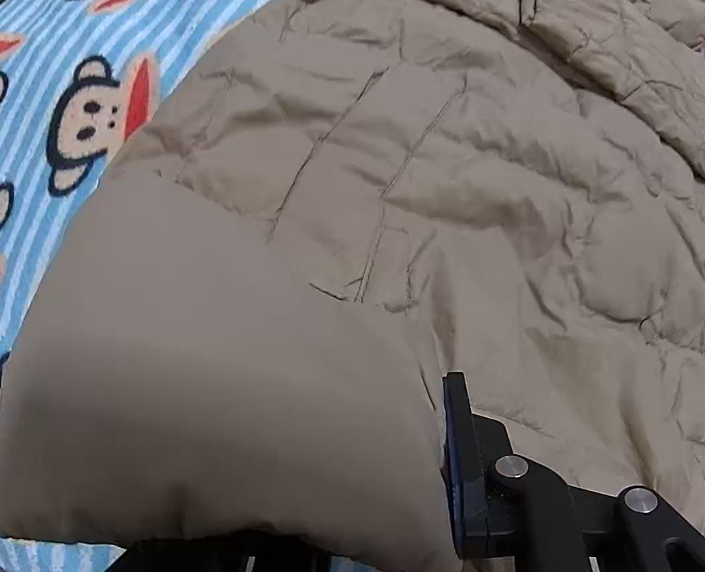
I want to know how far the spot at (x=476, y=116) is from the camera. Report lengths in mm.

Roughly 191mm.

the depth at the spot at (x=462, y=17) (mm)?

Roughly 216mm.

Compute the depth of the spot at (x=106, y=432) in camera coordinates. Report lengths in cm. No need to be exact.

Roughly 5cm.

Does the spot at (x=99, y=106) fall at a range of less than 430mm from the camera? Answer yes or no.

Yes.

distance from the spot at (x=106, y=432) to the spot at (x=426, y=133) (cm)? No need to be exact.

Roughly 17cm.

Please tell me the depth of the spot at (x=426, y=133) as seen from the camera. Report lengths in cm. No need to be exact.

Roughly 18cm.

